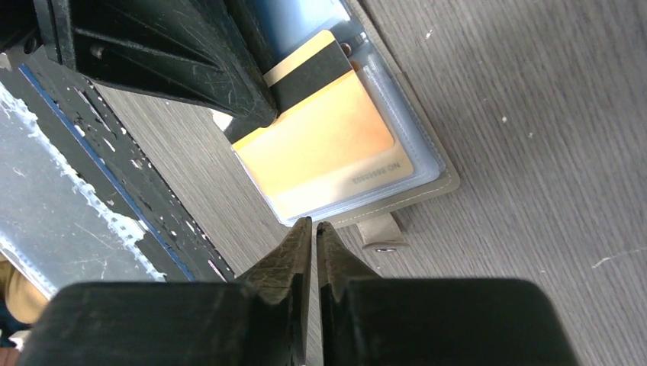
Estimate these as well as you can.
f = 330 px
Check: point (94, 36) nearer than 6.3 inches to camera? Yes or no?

Yes

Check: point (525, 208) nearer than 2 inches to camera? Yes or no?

No

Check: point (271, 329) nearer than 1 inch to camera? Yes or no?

No

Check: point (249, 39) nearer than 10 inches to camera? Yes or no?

Yes

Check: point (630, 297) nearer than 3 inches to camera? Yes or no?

No

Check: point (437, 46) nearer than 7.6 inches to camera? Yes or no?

Yes

